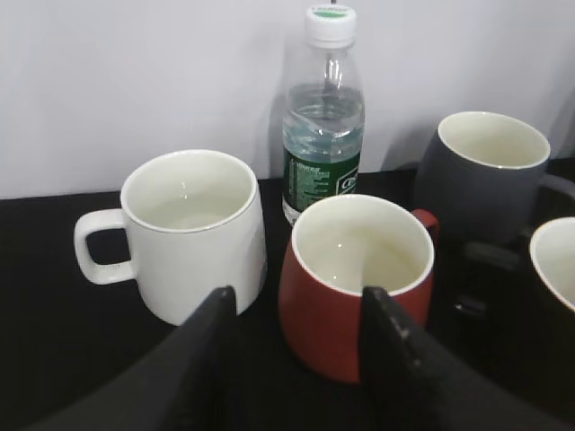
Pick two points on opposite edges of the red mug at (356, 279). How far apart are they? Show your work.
Actual span ≈ 10.4 cm
Opposite edges: (340, 381), (370, 195)
Apparent span = √((370 - 340)² + (381 - 195)²) = 188 px
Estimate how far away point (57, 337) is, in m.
0.269
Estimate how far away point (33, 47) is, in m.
0.304
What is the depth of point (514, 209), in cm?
29.9
